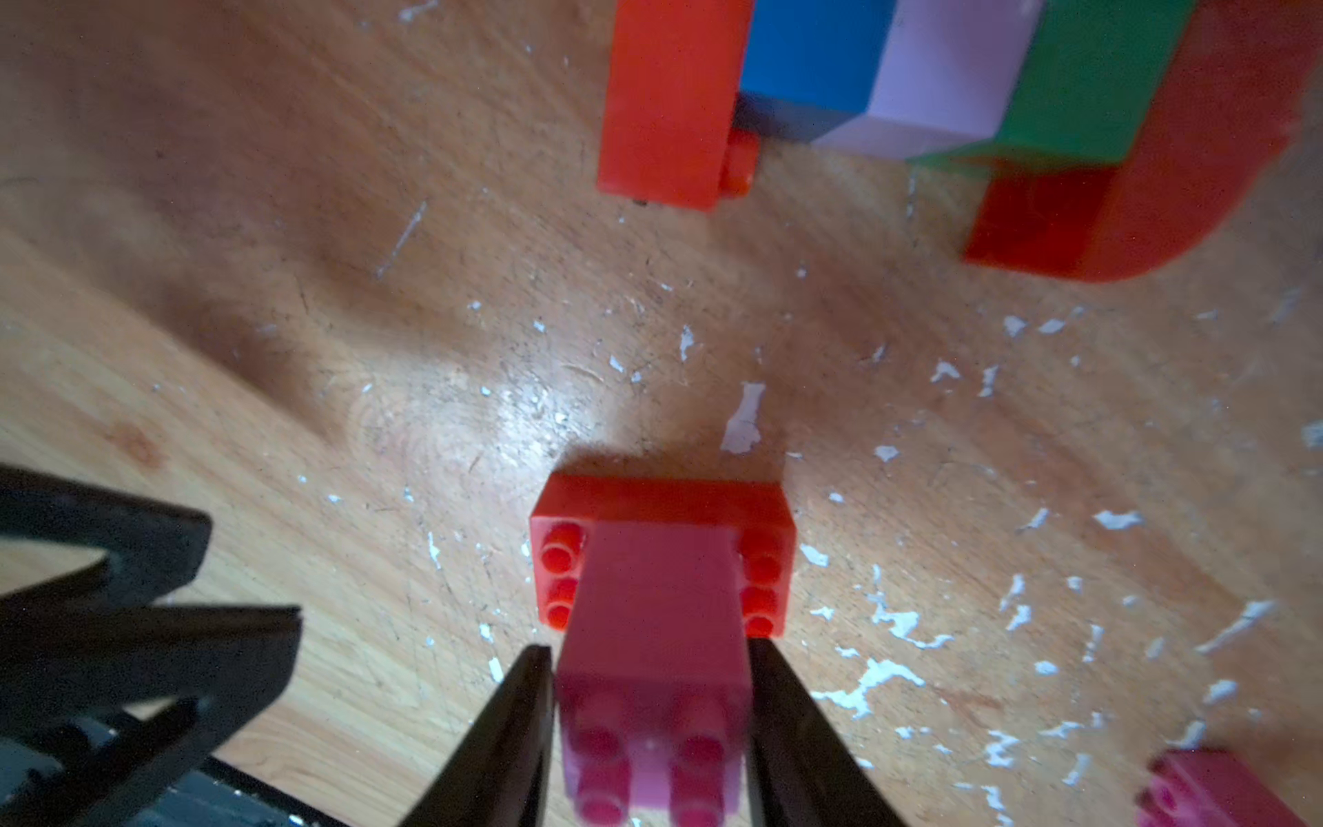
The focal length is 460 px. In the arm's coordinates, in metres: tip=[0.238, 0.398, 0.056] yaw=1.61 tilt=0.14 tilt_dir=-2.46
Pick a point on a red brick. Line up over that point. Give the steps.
Red brick: at (663, 499)
Where the gripper would land: (650, 666)
Gap right in the picture ~ 0.001 m
Gap up in the picture ~ 0.018 m
Picture right, in the arm's axes = (cos(yaw), sin(yaw)) = (cos(1.61), sin(1.61)) = (-0.039, 0.999)
Picture up, in the arm's axes = (-sin(yaw), cos(yaw)) = (-0.999, -0.039)
Move = gap right * picture right + gap up * picture up = 0.001 * (-0.039, 0.999) + 0.018 * (-0.999, -0.039) = (-0.018, 0.000) m
Target = tip + move = (0.238, 0.398) + (-0.018, 0.000) = (0.220, 0.398) m
Distance to move = sqrt((-0.018)**2 + 0.000**2) = 0.018 m
Lined up before moving (within 0.02 m)? 0.018 < 0.02, so yes
